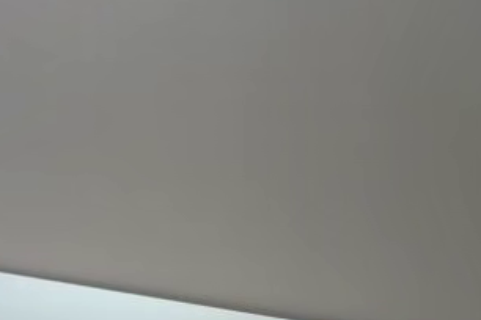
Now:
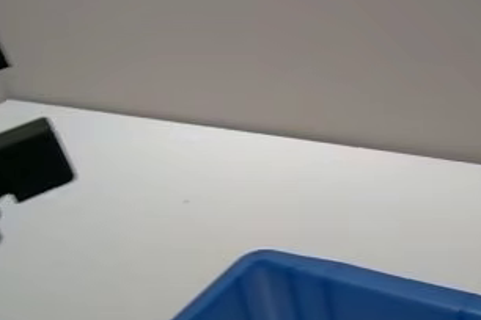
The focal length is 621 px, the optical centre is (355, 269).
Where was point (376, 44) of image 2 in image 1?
[177, 213]
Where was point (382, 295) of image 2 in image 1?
out of view
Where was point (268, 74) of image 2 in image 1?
[79, 231]
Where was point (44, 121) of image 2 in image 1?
out of view
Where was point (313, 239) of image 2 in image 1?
out of view
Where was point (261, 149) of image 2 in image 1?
[68, 298]
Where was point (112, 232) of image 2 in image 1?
out of view
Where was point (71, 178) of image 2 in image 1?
out of view
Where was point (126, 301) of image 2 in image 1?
out of view
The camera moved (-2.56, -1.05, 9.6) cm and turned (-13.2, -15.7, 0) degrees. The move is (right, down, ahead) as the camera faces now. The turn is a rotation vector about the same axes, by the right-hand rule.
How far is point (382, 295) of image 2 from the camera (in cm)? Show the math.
In image 1: out of view, so can't triangulate
Depth: about 30.7 cm
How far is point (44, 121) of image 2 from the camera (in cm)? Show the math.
In image 1: out of view, so can't triangulate
Depth: about 17.1 cm
